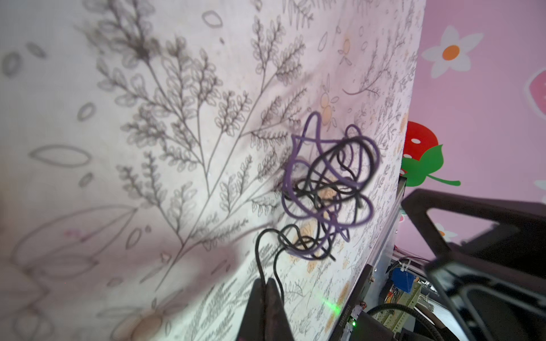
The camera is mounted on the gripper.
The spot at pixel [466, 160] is 3.3 inches above the work surface.
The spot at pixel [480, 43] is 2.1 inches above the work surface.
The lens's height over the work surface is 2.6 inches.
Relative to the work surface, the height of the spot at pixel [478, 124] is 3.2 inches.
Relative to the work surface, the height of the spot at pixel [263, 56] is 0.0 inches.
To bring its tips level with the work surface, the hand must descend 0.7 inches.
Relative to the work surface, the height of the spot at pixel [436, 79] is 0.6 inches.
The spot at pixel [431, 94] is 0.6 inches above the work surface.
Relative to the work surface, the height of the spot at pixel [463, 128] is 2.6 inches.
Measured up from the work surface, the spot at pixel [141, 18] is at 0.0 inches.
